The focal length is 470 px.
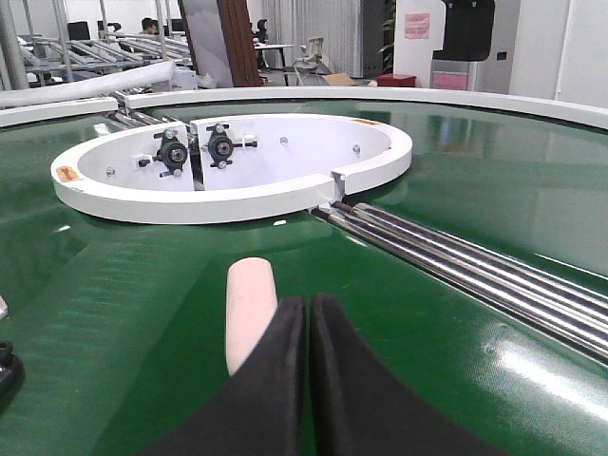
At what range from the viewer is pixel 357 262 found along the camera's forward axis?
52.0 centimetres

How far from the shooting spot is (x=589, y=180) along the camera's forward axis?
29.87 inches

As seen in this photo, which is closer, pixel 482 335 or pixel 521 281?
pixel 482 335

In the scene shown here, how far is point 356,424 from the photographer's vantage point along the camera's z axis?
0.216ft

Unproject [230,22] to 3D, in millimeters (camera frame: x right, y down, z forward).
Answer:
(-306, -794, 1965)

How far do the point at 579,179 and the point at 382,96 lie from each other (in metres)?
0.90

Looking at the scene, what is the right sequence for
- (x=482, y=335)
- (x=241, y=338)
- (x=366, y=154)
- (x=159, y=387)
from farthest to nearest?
(x=366, y=154) > (x=482, y=335) > (x=159, y=387) > (x=241, y=338)

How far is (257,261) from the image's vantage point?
40.4cm

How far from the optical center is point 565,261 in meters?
0.51

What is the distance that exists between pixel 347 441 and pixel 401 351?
0.34 meters

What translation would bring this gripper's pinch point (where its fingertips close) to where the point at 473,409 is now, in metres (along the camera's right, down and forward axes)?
(0.115, 0.104, 0.200)

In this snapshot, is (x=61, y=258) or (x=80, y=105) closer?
(x=61, y=258)

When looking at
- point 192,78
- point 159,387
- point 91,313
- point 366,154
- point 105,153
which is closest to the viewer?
point 159,387

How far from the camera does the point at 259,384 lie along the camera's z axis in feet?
0.25

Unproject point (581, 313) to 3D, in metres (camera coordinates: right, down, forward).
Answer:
(0.245, 0.090, 0.419)

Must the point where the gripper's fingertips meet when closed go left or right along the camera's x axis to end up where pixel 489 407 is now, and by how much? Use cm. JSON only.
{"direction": "right", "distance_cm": 12.6}

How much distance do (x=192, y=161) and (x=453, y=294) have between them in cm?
78.6

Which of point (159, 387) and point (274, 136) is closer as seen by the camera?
point (159, 387)

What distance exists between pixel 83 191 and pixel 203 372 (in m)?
0.39

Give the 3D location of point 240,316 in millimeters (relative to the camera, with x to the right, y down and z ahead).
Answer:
(-45, 74, 335)

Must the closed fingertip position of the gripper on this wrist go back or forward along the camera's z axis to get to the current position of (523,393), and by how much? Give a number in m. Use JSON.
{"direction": "forward", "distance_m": 0.212}

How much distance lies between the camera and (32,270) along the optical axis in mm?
523

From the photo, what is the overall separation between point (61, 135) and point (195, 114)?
0.39 metres

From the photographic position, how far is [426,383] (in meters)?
0.35

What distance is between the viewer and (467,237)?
582mm

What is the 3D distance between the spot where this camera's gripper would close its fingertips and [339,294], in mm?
346

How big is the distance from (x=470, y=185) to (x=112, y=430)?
24.51 inches
